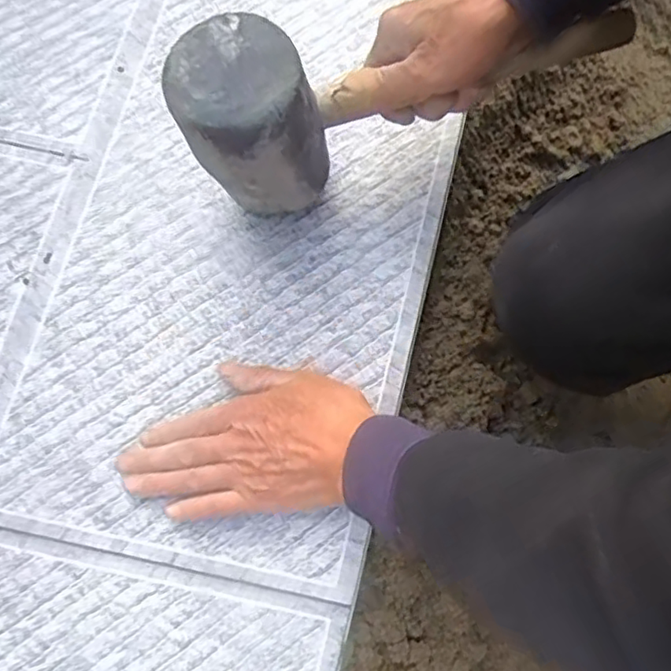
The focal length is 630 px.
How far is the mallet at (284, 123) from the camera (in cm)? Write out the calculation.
Endpoints: (172, 46), (630, 43)
True size ≈ 33.4 cm
Size in the image = √((630 - 172)² + (46 - 43)²) = 458 px
Depth = focal length · true size / size in the image = 630 · 33.4 / 458 = 45.9 cm
